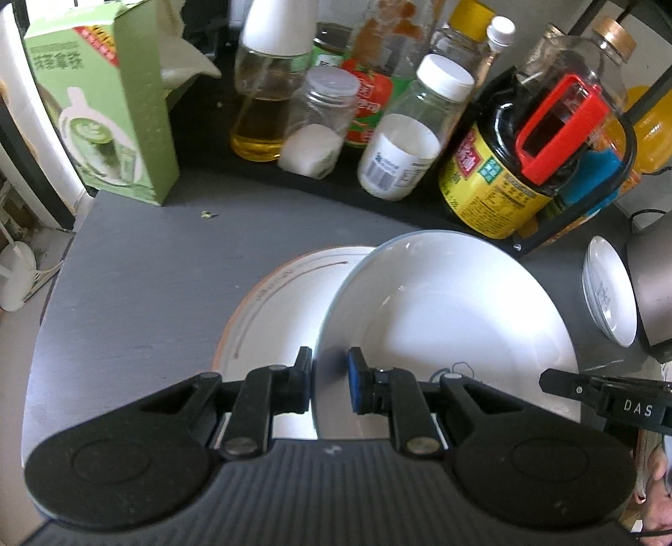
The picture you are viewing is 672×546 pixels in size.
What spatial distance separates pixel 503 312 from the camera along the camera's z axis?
20.8 cm

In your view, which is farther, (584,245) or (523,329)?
(584,245)

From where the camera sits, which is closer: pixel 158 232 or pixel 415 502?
pixel 415 502

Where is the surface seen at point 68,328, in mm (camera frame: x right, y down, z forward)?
(-207, 37, 180)

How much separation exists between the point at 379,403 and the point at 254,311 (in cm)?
11.7

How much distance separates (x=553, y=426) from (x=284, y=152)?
0.26m

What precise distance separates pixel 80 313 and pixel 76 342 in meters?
0.02

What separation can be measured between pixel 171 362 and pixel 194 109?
0.25 m

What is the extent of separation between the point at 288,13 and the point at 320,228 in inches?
6.95

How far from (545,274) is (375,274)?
287mm

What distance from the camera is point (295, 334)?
210 millimetres

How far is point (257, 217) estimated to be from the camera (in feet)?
0.84

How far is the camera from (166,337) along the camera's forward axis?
0.666 feet

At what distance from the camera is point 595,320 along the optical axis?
0.34 metres

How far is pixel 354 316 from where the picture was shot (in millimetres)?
174

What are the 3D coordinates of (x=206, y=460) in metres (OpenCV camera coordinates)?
(-0.025, 0.036, 0.052)

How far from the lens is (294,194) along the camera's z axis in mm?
272

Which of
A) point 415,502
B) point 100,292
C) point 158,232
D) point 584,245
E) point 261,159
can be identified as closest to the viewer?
point 415,502

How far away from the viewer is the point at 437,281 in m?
0.20

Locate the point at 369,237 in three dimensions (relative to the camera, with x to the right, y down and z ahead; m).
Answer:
(0.034, -0.039, 0.277)

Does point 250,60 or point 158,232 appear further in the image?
point 158,232

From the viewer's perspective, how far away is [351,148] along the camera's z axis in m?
0.28

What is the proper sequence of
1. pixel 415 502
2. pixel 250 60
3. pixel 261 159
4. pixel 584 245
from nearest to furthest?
pixel 415 502, pixel 250 60, pixel 261 159, pixel 584 245
